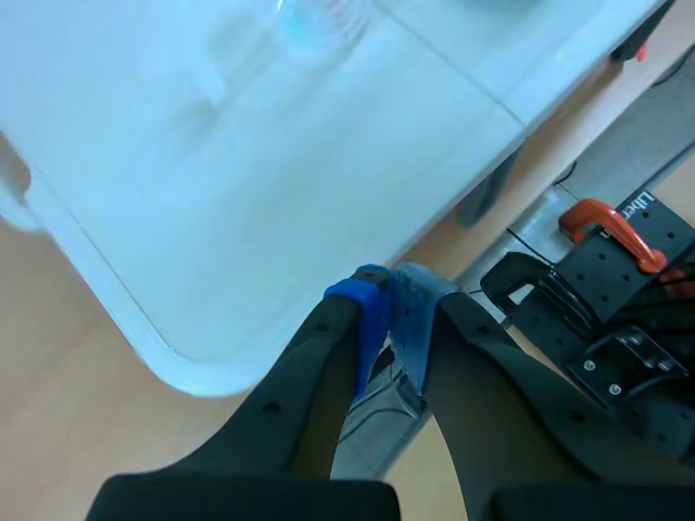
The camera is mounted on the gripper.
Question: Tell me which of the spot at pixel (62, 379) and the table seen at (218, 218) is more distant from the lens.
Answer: spot at pixel (62, 379)

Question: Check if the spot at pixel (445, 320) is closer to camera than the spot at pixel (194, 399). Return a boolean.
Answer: True

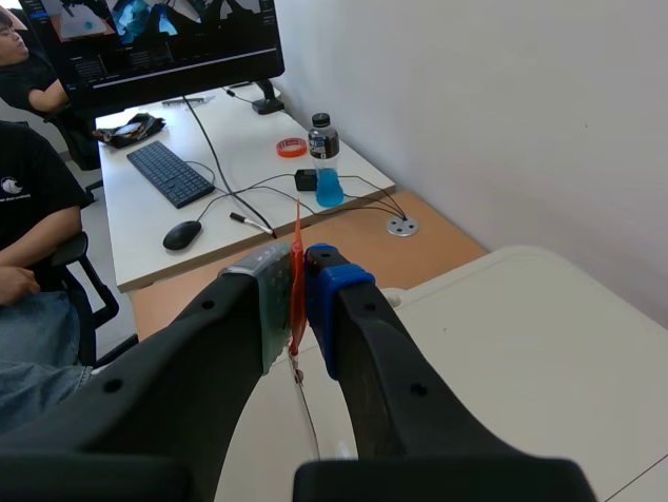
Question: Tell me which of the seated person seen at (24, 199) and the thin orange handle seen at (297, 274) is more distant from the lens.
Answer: seated person

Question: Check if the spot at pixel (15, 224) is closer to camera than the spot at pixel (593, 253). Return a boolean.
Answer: False

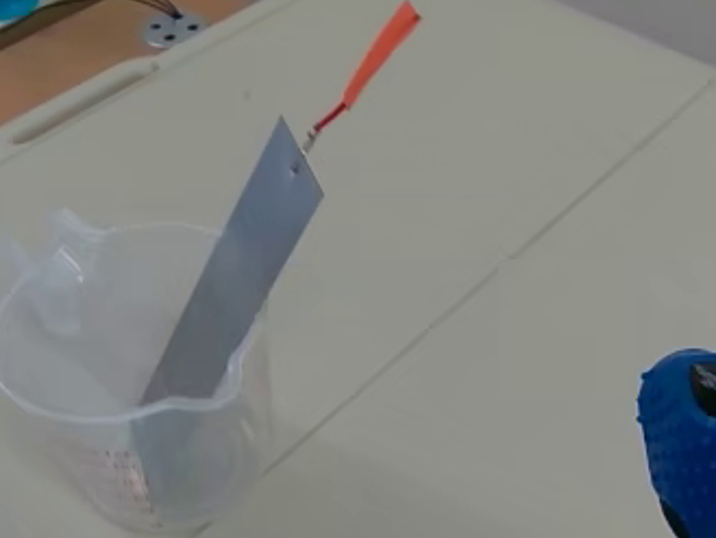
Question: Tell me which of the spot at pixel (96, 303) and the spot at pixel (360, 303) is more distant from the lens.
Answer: spot at pixel (360, 303)

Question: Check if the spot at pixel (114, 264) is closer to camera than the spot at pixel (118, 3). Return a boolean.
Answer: True

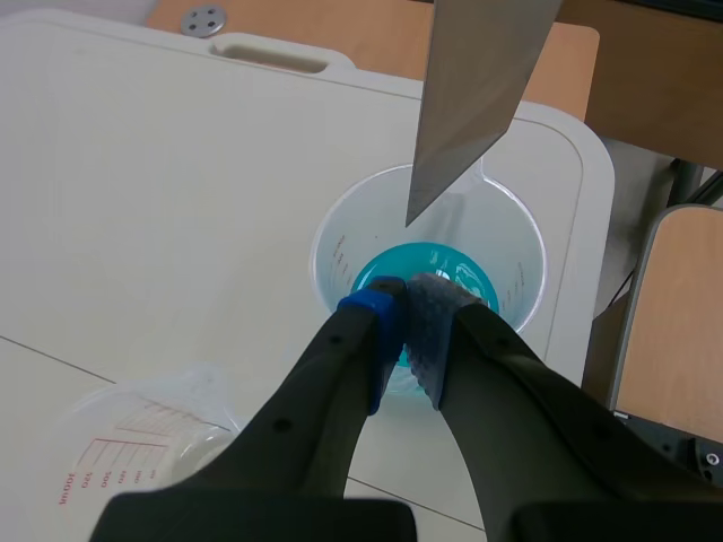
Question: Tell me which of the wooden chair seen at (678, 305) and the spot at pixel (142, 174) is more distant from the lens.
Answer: wooden chair seen at (678, 305)

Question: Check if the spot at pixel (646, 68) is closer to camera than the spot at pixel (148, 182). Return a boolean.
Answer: False

